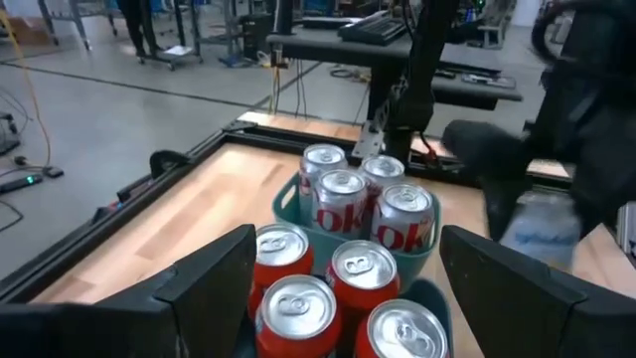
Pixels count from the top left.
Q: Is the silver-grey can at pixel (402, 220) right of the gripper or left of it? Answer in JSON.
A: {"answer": "right"}
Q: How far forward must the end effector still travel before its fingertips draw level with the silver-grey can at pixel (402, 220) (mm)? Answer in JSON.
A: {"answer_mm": 206}
